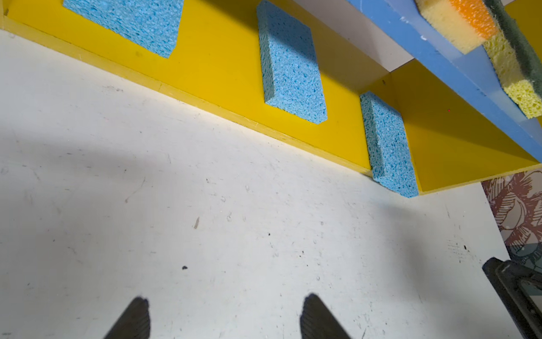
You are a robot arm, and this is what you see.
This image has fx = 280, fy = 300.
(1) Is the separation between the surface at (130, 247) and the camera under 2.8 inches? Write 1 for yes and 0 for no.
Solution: 0
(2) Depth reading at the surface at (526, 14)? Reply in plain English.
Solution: 16 inches from the camera.
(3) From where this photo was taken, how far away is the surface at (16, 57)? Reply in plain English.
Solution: That's 6 inches.
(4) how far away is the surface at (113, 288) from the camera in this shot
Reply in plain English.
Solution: Depth: 6 inches.
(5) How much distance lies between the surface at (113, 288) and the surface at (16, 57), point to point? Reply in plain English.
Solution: Close to 6 inches.
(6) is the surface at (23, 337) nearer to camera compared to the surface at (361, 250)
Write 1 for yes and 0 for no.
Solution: 1
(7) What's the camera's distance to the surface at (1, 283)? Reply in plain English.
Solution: About 5 inches.
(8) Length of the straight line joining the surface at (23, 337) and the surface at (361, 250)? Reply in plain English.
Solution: Approximately 11 inches.
